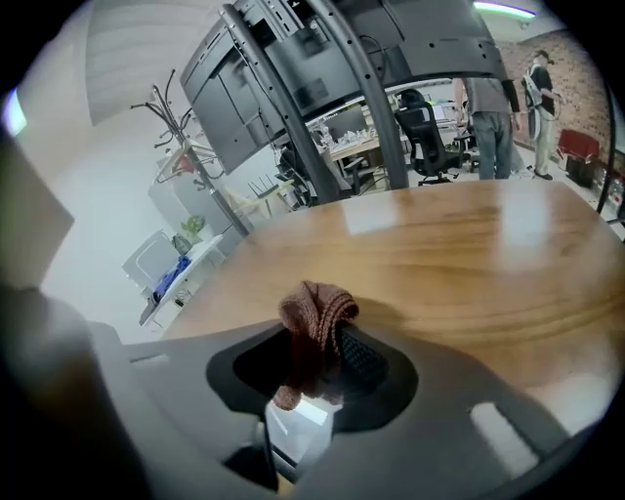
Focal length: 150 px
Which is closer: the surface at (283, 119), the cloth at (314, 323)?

The cloth at (314, 323)

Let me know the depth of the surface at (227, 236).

Around 128.0 centimetres

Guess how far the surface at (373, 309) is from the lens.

Around 14.4 centimetres

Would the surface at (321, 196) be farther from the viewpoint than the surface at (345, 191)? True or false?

False

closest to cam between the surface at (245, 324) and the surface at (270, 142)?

The surface at (245, 324)

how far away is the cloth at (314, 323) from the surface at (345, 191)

Around 126.2 centimetres

